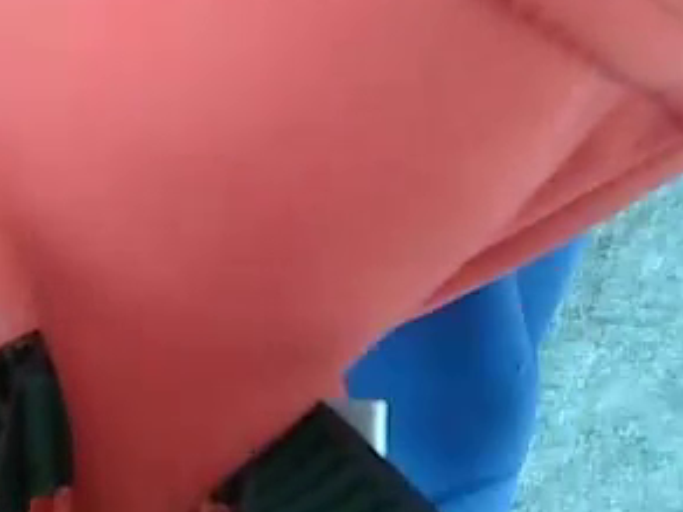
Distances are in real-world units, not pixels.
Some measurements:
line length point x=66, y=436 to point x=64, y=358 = 1.0 cm.
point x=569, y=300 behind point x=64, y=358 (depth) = 12.2 cm.
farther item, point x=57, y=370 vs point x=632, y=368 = Point x=632, y=368.
